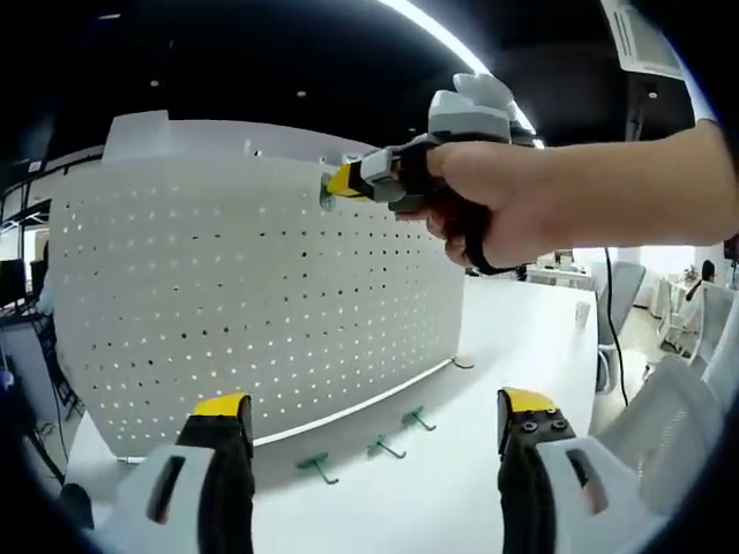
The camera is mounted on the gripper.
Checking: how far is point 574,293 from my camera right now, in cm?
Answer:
123.2 centimeters.
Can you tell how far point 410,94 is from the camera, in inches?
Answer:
85.0 inches.
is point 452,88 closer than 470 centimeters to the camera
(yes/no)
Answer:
Yes.
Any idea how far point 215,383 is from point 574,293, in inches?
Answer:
72.7 inches.
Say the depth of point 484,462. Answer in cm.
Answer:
23.0 centimeters.
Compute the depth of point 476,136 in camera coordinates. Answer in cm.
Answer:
14.1 centimeters.
